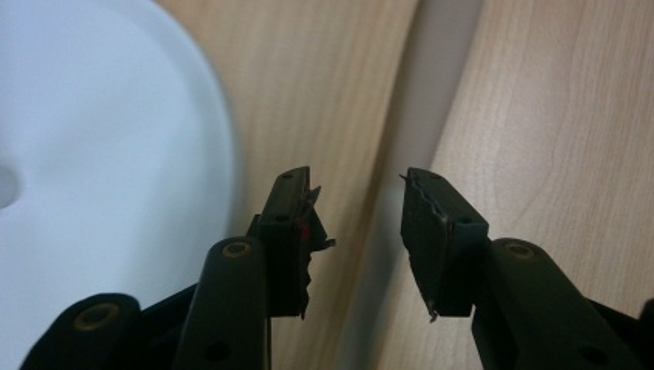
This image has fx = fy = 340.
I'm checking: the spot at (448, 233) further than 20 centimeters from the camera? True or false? false
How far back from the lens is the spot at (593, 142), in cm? 13.7 centimeters
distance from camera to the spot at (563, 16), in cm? 14.5 centimeters
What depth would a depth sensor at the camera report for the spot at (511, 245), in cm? 7.1 centimeters
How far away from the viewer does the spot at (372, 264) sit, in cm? 13.9 centimeters
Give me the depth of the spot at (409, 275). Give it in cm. 13.7 centimeters
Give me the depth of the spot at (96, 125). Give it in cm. 14.7 centimeters
